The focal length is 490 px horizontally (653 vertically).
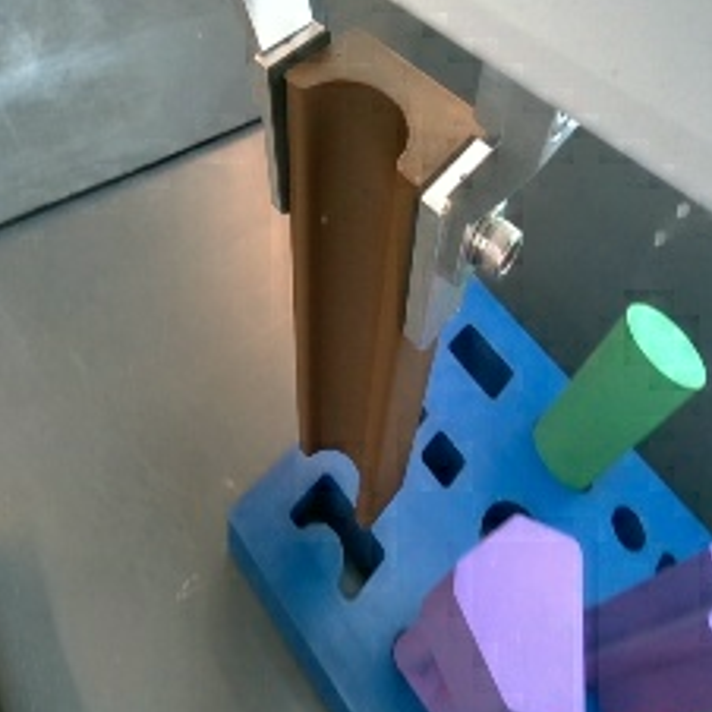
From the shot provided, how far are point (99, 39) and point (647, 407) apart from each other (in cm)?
44.7

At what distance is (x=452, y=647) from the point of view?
0.189 meters

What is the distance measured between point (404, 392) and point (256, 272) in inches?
10.41

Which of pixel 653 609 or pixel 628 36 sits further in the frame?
pixel 653 609

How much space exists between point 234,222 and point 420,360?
304 millimetres

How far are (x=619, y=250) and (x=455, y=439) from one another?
172mm

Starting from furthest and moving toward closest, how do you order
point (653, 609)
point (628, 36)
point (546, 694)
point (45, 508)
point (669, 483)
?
point (669, 483), point (45, 508), point (653, 609), point (546, 694), point (628, 36)

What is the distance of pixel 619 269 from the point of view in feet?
1.222

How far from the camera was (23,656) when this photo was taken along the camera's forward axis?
0.266 metres

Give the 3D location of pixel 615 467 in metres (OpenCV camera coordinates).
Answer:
(0.175, 0.057, 0.338)

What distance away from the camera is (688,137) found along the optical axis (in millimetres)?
65

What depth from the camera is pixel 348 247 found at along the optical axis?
0.515ft

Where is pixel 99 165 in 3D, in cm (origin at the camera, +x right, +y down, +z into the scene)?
(-21.8, -12.2, 40.4)

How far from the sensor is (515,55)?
0.248ft

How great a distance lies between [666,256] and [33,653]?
0.443 m

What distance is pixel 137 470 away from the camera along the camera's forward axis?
32.1cm

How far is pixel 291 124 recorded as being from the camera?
0.438 ft

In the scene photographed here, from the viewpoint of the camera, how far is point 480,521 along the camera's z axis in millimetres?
303

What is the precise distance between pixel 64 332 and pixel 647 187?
424mm

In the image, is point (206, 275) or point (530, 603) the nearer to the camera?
point (530, 603)

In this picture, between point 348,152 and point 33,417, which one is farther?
point 33,417

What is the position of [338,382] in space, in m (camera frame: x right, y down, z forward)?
(-0.007, 0.008, 0.200)

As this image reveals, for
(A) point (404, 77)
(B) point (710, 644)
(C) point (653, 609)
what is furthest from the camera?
(C) point (653, 609)
